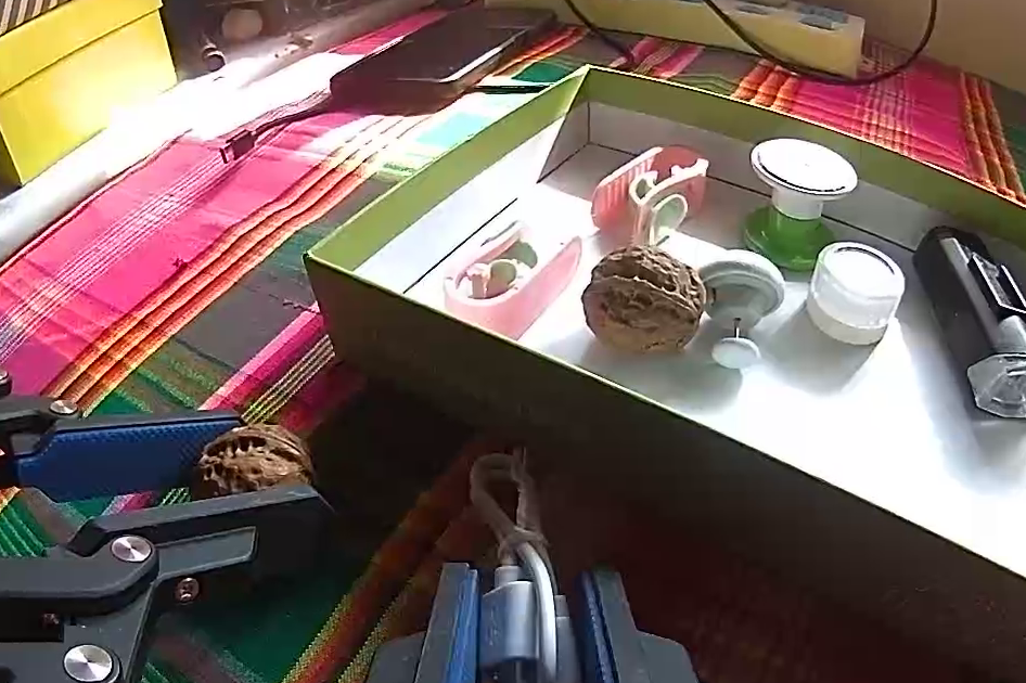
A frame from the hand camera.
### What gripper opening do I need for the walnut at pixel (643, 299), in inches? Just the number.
1.1

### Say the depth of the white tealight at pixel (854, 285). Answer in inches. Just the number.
6.5

